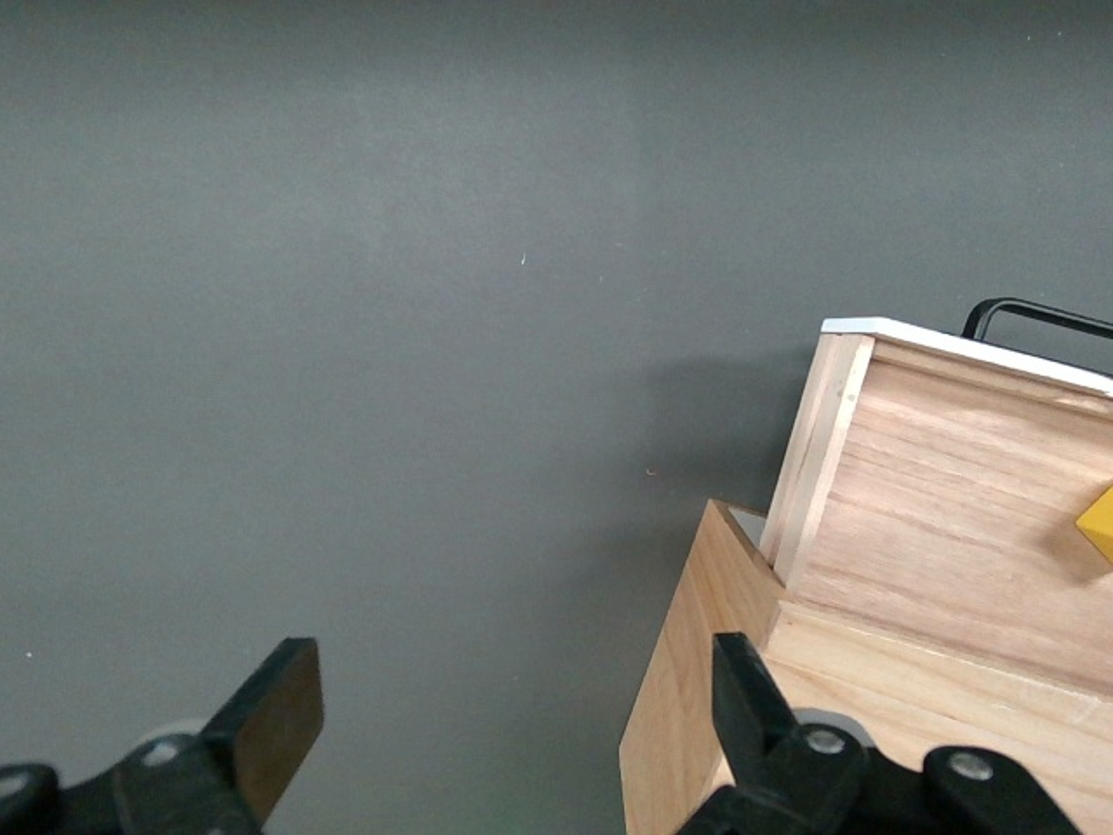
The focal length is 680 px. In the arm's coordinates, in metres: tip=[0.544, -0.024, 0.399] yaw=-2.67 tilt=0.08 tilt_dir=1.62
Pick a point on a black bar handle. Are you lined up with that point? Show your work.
Black bar handle: pixel (983, 312)
Spot straight below the gripper: (566, 419)
Offset right in the image ≈ 0.256 m
Offset up in the image ≈ 0.085 m
Image right, in the arm's axes = (cos(yaw), sin(yaw)) = (cos(-2.67), sin(-2.67)) = (-0.891, -0.454)
Image up, in the arm's axes = (-sin(yaw), cos(yaw)) = (0.454, -0.891)
Move = offset right × image right + offset up × image up = 0.256 × (-0.891, -0.454) + 0.085 × (0.454, -0.891) = (-0.190, -0.192) m
New position = tip + move = (0.544, -0.024) + (-0.190, -0.192) = (0.354, -0.216) m
Length of the move = √((-0.190)² + (-0.192)²) = 0.270 m
Lined up (within 0.02 m)? 0.270 ≥ 0.02, so no
